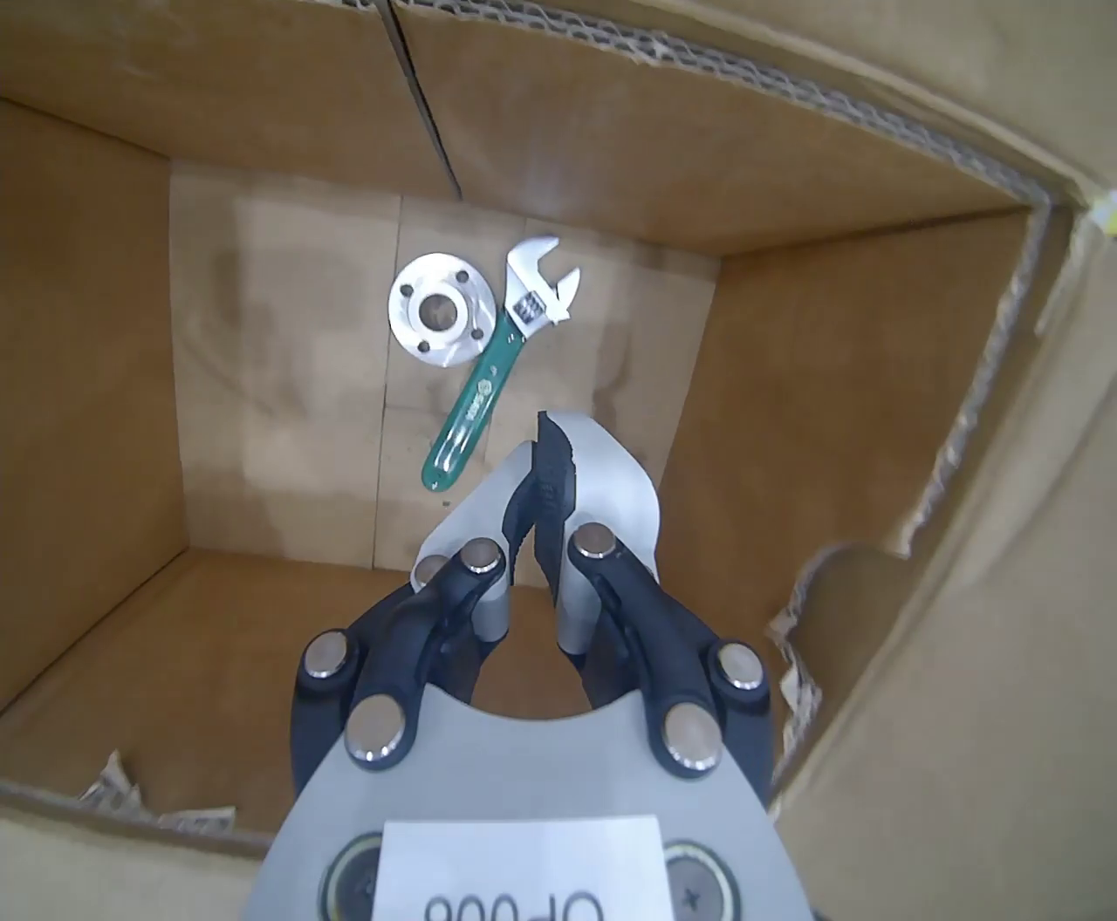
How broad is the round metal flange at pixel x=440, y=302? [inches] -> 2.2 in.
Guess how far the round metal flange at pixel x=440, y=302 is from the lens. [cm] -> 22.0 cm.
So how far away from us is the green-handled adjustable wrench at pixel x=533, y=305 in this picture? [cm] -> 21.4 cm.
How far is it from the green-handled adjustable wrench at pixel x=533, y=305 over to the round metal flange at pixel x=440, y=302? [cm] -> 5.0 cm.
